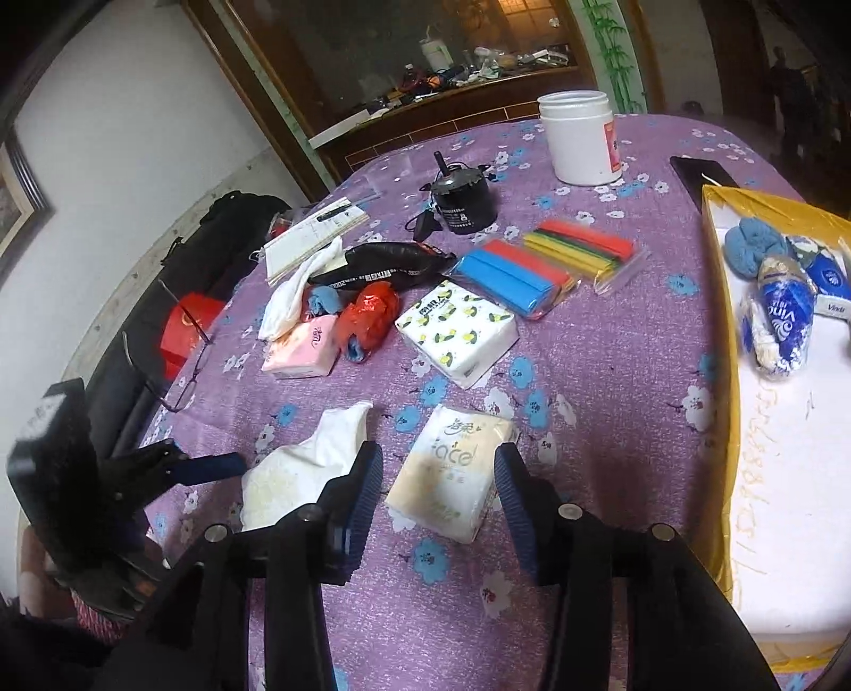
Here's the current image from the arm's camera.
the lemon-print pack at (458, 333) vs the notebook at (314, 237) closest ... lemon-print pack
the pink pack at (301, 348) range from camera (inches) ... 10.3
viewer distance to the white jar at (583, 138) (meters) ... 0.254
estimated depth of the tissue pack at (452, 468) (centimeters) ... 15.2
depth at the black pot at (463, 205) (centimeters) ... 29.2
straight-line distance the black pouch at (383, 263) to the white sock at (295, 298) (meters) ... 0.085
